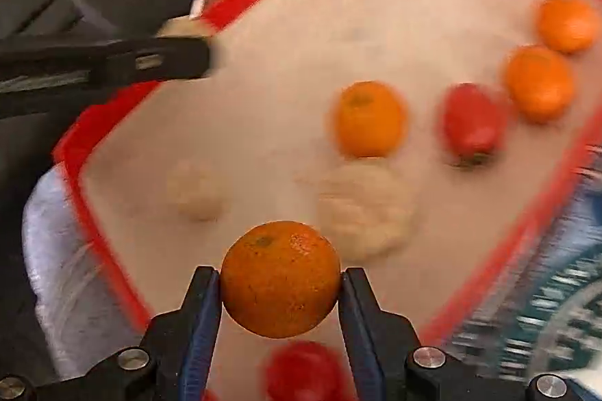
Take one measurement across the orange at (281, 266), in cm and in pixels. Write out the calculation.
Real size ≈ 3.5 cm
Opposite edges: (281, 221), (281, 339)
Size in pixels = 339 - 221 = 118 px
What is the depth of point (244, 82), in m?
0.237
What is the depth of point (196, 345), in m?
0.086
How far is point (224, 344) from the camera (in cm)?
17.2
